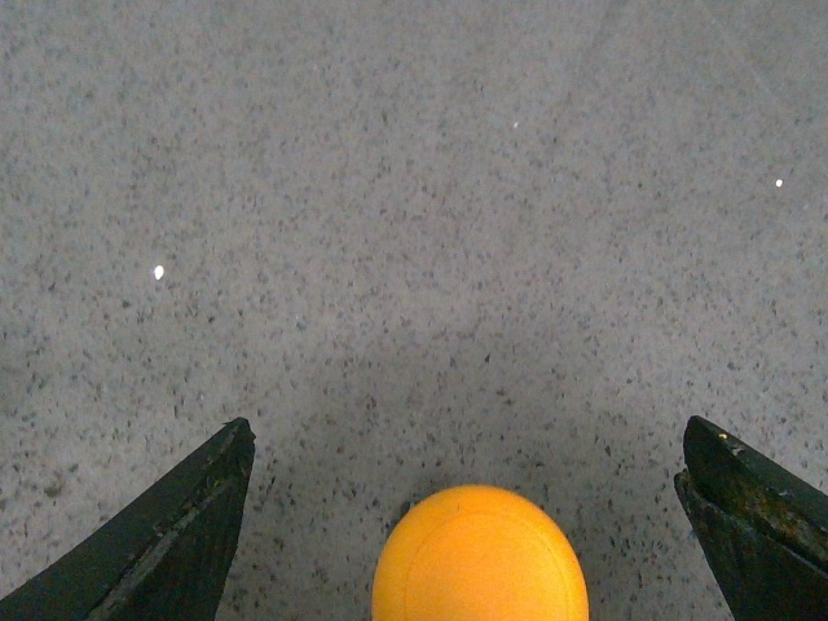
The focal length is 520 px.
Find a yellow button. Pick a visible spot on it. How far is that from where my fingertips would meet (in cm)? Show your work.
Where the fingertips would meet: at (458, 426), depth ≈ 10.2 cm
Yellow button: at (475, 553), depth ≈ 8.4 cm
Ahead = object depth − fingertip depth = 8.4 − 10.2 = -1.8 cm
Right of the fingertips ≈ 0.1 cm
Down from the fingertips ≈ 1.7 cm
Total distance = √(ahead² + right² + down²) = √((-1.8)² + 0.1² + 1.7²) = 2.5 cm
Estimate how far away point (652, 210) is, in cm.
23.8
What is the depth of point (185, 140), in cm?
22.8
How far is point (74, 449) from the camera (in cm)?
15.9
